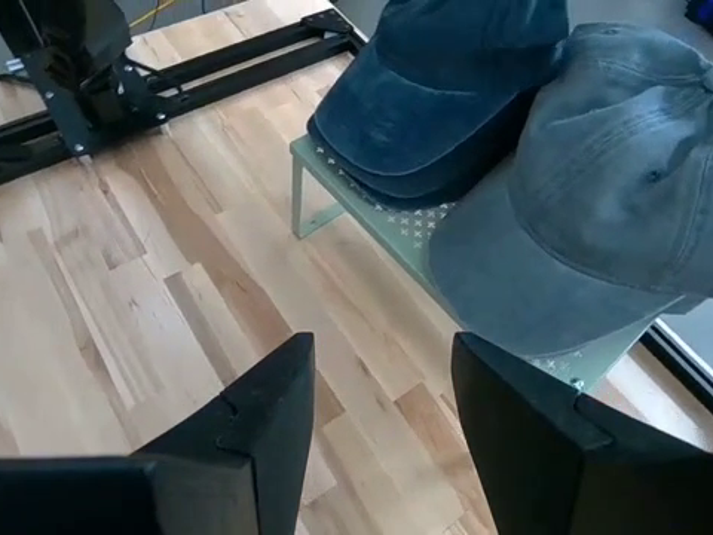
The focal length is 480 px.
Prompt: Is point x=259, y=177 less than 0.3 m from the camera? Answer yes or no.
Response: No.

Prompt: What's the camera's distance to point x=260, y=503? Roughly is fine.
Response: 0.06 m.

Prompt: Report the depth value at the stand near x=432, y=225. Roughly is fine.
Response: 0.41 m.

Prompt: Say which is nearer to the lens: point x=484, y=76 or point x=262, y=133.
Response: Point x=484, y=76.

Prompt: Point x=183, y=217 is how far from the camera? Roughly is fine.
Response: 0.57 m.

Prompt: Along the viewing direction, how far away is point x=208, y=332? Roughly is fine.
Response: 0.50 m.

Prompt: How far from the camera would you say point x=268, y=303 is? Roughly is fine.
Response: 0.53 m.

